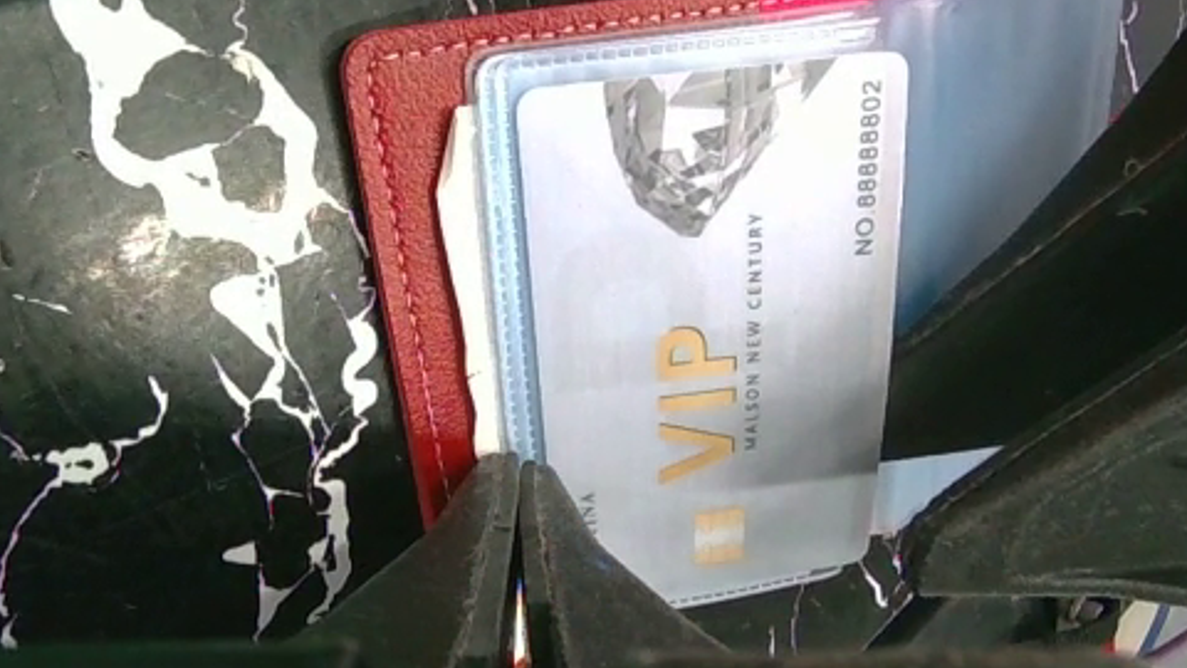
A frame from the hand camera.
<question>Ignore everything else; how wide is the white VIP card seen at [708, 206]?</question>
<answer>Looks like 5.5 centimetres.</answer>
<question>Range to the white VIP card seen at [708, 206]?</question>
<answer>The white VIP card seen at [708, 206] sits about 13.5 centimetres away.</answer>
